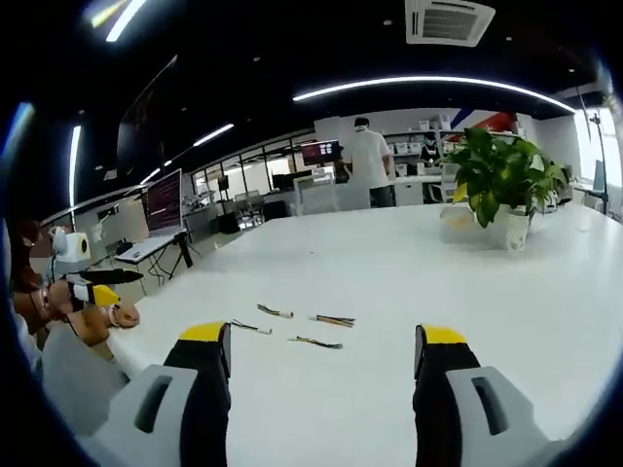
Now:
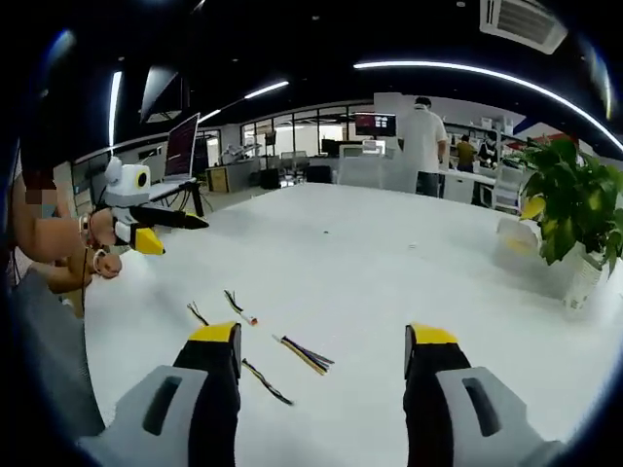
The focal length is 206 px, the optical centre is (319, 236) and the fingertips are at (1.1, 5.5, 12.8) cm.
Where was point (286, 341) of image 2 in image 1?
[320, 317]
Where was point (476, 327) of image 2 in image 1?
[442, 289]
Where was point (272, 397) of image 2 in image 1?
[322, 349]
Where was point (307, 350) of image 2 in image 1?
[334, 318]
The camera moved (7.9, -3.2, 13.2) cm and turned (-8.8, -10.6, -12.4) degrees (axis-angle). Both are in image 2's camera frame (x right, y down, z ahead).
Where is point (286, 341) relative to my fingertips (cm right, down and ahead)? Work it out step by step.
Same point in image 1: (320, 317)
Lens distortion: small
Without the rotation = (320, 317) rotated by (8.8, 10.6, 12.4) degrees = (344, 286)
Disparity in x = 344 - 286 = 58 px
Pixels from centre = 344 - 319 = 25 px
Depth = (focal length * move right - pixels from centre * move ahead) / disparity = (206 * 7.9 - 25 * 13.2) / 58 = (1627.4 - 330) / 58 = 1297.4 / 58 = 22.4 cm
Right of the camera ~ -3.9 cm
Down from the camera ~ 12.7 cm
From the fingertips = (right, down, depth) - fingertips = (-3.9, 12.7, 22.4) - (1.1, 5.5, 12.8) = (-5.0, 7.2, 9.6) cm
Between the fingers? no
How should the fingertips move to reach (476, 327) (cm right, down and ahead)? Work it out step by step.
Same point in image 1: (442, 289)
Lens distortion: too large to triangulate
Depth by eye ~ 20.2 cm
Right of the camera ~ 21.8 cm
Down from the camera ~ 12.6 cm
From the fingertips = (right, down, depth) - fingertips = (21.8, 12.6, 20.2) - (1.1, 5.5, 12.8) = (20.7, 7.1, 7.4) cm
Between the fingers? no
